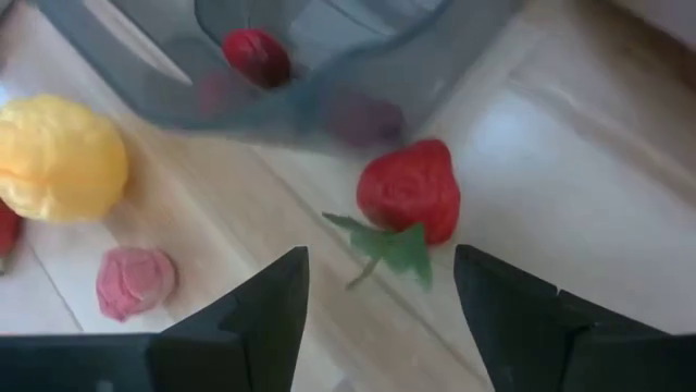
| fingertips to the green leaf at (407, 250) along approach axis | 0.7 cm |
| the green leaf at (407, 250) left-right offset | 0.8 cm to the right |
